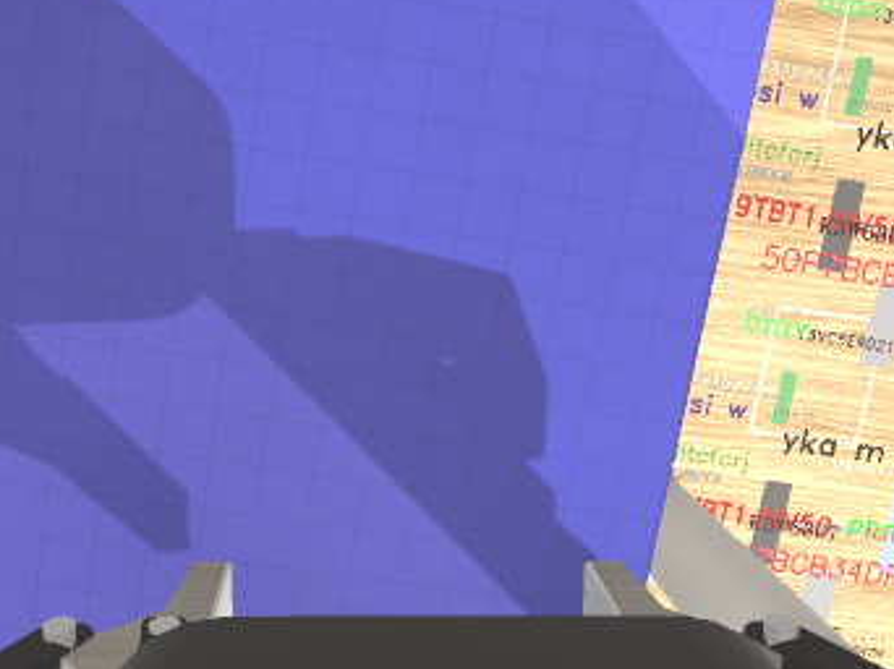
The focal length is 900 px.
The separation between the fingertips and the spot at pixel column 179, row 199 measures 3.1 inches.
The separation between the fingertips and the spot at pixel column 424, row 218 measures 2.6 inches.
